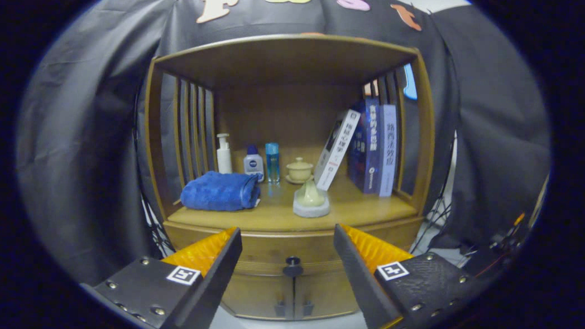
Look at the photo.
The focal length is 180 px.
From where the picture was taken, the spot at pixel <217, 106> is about 0.581 metres away.
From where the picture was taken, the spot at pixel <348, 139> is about 0.453 metres away.
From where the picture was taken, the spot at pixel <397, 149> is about 0.389 metres away.
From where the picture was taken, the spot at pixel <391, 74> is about 0.375 metres away.
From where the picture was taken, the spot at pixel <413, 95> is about 0.634 metres away.
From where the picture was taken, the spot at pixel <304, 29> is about 0.543 metres away.
